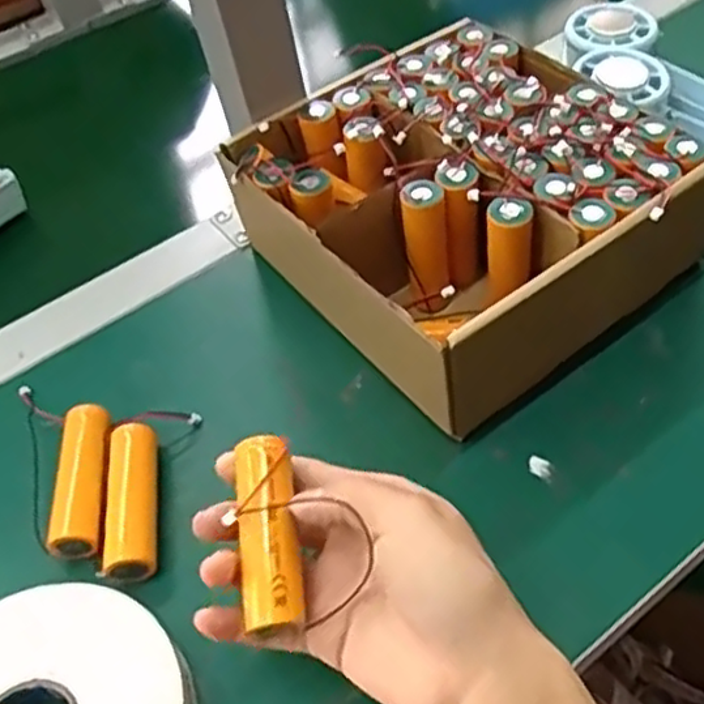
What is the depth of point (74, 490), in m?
0.361
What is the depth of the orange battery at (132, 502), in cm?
36.7
